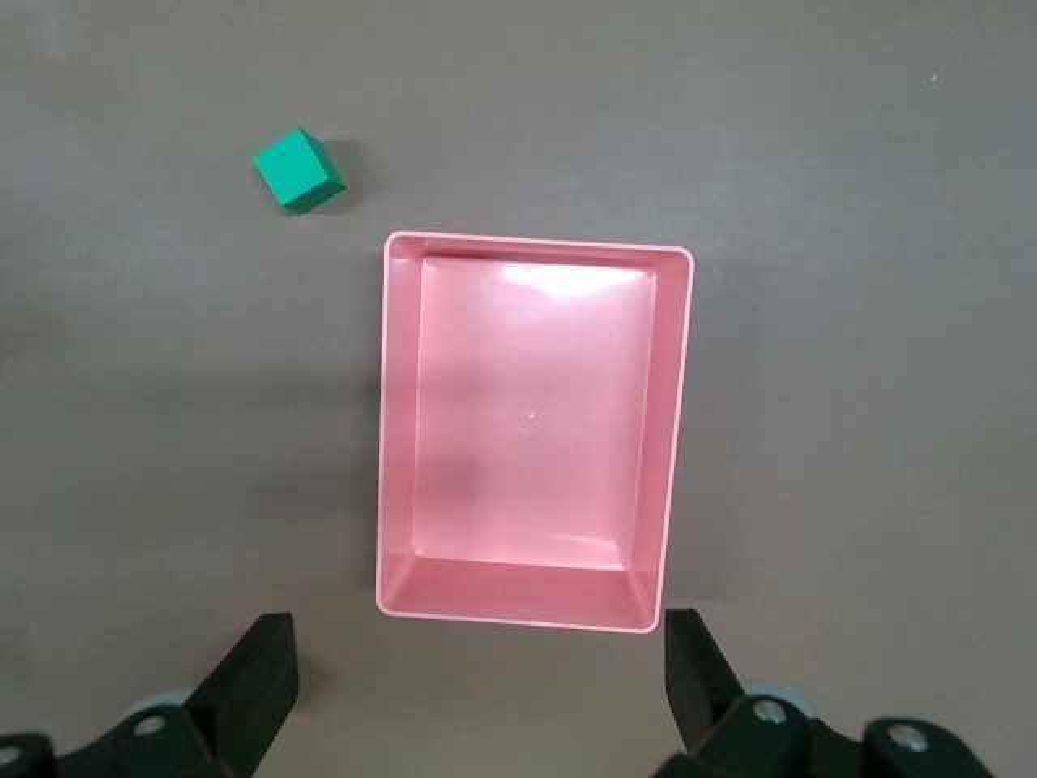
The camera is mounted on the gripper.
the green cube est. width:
5.7 cm.
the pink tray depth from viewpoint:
60.2 cm.
